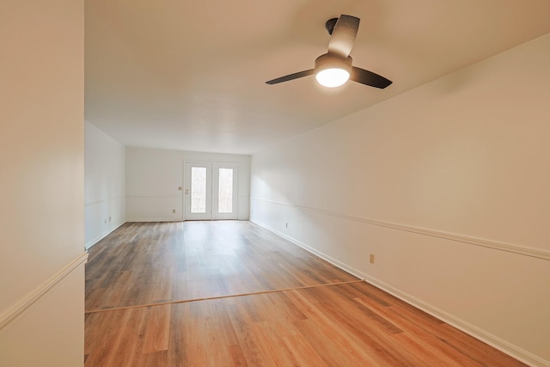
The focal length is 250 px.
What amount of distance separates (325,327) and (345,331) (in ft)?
0.57

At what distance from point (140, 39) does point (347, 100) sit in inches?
88.0

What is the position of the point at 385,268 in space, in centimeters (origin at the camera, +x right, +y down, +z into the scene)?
(133, 102, 296)

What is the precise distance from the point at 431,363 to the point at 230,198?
282 inches

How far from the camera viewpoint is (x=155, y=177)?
7.55 metres

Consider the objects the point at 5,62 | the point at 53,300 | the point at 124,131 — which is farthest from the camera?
the point at 124,131

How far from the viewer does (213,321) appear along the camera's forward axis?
7.27 feet

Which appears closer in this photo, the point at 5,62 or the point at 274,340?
the point at 5,62

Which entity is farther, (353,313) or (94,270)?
(94,270)

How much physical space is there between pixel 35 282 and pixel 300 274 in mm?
2915

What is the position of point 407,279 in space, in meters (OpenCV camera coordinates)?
(1.44, 1.05, 2.68)

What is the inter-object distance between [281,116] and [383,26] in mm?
2213

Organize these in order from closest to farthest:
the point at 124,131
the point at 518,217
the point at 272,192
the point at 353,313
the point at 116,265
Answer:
the point at 518,217 < the point at 353,313 < the point at 116,265 < the point at 124,131 < the point at 272,192

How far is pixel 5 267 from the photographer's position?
779 mm

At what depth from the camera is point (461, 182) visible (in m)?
2.21

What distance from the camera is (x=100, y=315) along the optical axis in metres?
2.24

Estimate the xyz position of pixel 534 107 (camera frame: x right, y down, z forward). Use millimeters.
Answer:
(1881, -549, 1791)

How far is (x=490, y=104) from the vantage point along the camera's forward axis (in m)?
2.04

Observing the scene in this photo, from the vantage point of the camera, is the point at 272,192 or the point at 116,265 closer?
the point at 116,265

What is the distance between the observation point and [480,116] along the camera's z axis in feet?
6.87

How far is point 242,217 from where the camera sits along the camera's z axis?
27.8ft

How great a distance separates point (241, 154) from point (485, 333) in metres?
7.24

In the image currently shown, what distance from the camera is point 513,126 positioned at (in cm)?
189
